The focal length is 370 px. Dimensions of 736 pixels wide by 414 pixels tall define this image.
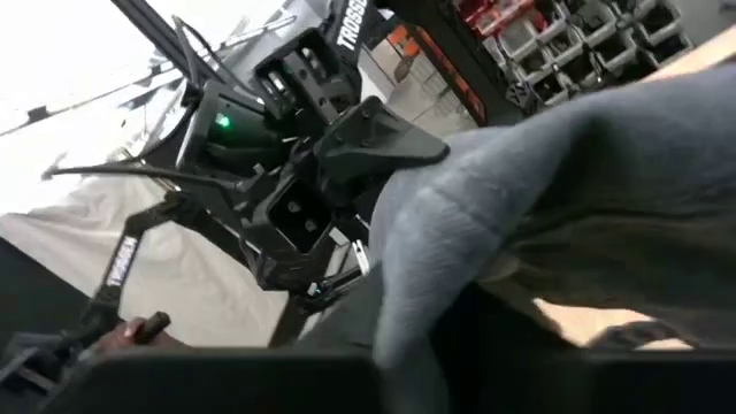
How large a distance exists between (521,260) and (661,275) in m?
0.044

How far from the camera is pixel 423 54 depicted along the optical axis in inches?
101.39

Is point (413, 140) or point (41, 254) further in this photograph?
point (41, 254)

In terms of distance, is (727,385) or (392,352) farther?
(392,352)

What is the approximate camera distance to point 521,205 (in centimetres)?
8.6

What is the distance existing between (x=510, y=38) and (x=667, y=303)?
2.235m

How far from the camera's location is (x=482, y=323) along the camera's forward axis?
2.59 inches

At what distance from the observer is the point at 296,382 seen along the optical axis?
34mm

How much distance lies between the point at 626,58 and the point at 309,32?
226.2 centimetres

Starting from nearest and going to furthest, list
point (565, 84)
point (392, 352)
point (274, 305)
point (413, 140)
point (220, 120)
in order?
1. point (392, 352)
2. point (413, 140)
3. point (220, 120)
4. point (565, 84)
5. point (274, 305)

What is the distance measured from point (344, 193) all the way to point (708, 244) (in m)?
0.184

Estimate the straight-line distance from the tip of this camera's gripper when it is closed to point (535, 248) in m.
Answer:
0.047

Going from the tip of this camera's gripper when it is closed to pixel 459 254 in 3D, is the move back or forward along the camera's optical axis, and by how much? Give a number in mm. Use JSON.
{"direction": "back", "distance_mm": 28}

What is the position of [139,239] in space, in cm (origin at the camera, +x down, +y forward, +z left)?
(5.7, 68.3, 42.8)

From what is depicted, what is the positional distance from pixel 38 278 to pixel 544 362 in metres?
2.267

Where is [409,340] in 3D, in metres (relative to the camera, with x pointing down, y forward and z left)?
(0.026, 0.073, -0.008)

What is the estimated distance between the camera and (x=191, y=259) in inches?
93.95

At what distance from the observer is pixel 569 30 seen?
1897 millimetres

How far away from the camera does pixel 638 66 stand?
1925 millimetres

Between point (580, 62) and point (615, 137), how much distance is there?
2330 millimetres

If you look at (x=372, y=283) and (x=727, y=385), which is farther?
(x=372, y=283)

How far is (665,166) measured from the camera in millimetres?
91

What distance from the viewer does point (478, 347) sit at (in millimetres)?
64

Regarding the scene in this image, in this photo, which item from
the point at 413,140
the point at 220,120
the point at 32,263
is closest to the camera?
the point at 413,140

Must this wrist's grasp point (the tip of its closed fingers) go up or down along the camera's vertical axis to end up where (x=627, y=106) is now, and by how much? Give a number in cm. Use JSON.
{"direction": "up", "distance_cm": 4.4}

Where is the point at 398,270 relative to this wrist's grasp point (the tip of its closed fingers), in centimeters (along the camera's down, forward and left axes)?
(-0.5, -2.7, 0.4)

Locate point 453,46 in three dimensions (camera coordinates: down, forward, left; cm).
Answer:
(-22.9, 51.6, -11.9)
